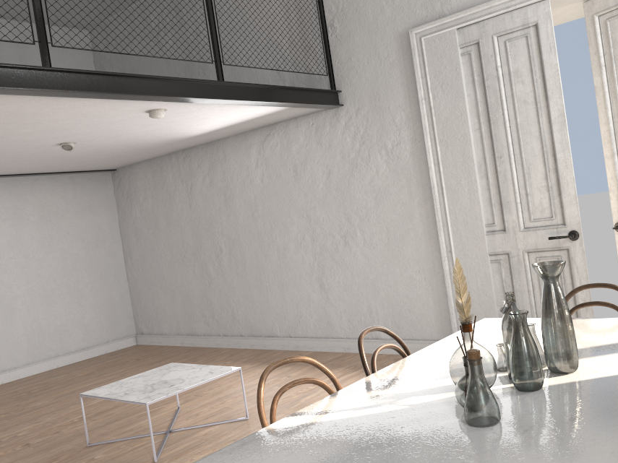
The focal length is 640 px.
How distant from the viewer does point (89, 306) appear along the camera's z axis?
854 centimetres

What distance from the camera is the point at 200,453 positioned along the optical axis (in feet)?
13.8

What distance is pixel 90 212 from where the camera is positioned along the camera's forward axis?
28.4 feet

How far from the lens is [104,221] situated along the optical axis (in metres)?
8.82

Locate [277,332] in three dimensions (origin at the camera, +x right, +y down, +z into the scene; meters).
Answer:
(-0.35, 1.13, 7.19)

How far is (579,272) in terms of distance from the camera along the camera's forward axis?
197 inches

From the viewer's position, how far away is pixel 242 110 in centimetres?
572

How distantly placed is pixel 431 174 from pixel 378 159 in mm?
606

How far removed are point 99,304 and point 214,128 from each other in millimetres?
3488

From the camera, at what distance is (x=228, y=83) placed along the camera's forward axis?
16.8 ft

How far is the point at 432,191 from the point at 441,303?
1.01m

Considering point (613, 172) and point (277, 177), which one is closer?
point (613, 172)

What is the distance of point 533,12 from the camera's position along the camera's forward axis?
4.99 metres

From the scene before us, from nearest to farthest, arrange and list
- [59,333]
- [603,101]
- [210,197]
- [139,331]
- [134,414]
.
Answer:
1. [603,101]
2. [134,414]
3. [210,197]
4. [59,333]
5. [139,331]

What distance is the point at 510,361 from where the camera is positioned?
6.92 ft

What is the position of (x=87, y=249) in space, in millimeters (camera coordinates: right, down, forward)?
(-2969, 242, 8592)

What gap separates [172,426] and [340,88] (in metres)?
3.46

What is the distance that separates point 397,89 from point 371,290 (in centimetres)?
193

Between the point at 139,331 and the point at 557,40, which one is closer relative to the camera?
the point at 139,331

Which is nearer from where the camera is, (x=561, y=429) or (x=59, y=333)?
(x=561, y=429)

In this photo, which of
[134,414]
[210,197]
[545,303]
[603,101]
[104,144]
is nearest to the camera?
[545,303]

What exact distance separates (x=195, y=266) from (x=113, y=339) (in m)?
1.79

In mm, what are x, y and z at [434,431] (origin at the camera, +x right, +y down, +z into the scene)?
(362, 577, 1853)
